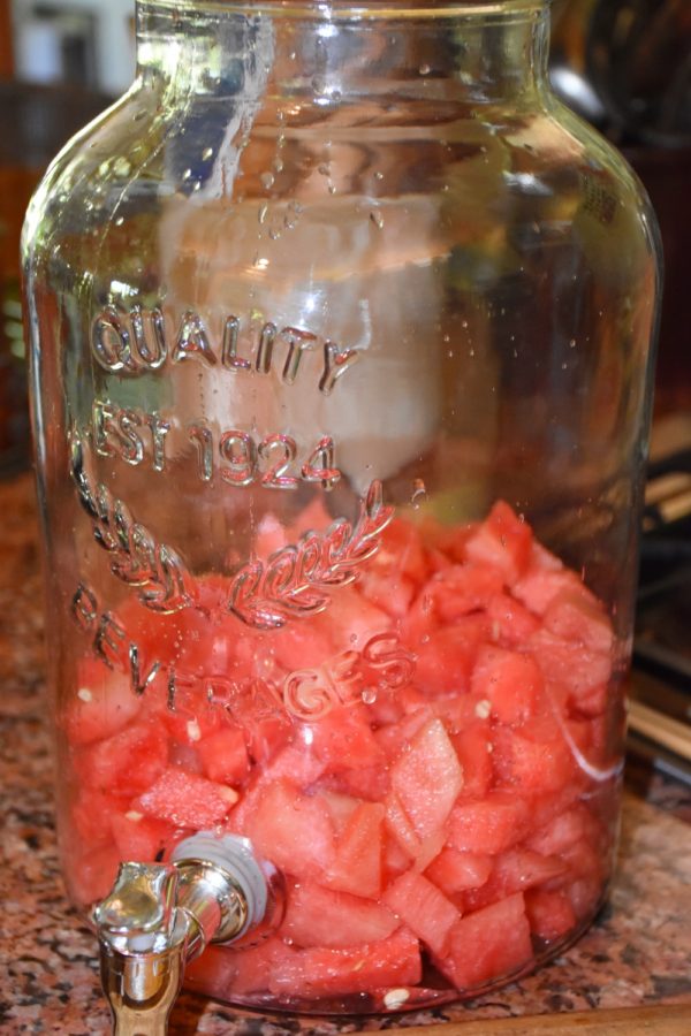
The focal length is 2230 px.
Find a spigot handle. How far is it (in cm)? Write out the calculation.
Location: (138, 906)
Edges: (114, 944), (166, 863)
Apparent span = sqrt((166 - 114)**2 + (944 - 863)**2) = 96 px
Real span ~ 2.7 cm
Depth = focal length * real span / apparent span = 2230 * 2.7 / 96 = 62.7 cm
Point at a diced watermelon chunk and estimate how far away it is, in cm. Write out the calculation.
Location: (350, 968)
Edges: (271, 982), (419, 957)
Apparent span = sqrt((419 - 271)**2 + (982 - 957)**2) = 150 px
Real span ~ 4.6 cm
Depth = focal length * real span / apparent span = 2230 * 4.6 / 150 = 68.4 cm
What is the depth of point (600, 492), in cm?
70.4
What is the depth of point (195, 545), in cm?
67.6
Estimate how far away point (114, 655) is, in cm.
69.7
